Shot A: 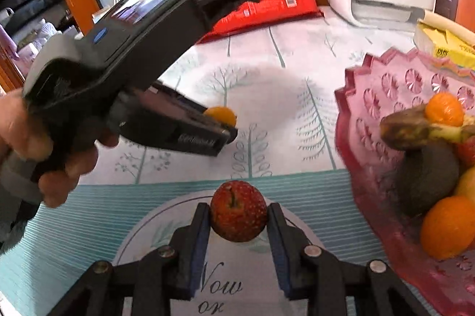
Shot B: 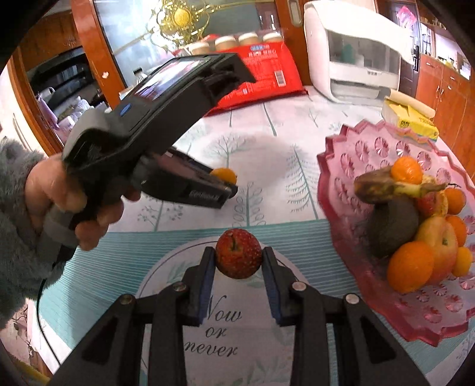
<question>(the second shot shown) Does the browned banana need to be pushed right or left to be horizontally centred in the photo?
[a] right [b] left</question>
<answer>b</answer>
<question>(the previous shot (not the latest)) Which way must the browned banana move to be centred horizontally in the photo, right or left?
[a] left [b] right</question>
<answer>a</answer>
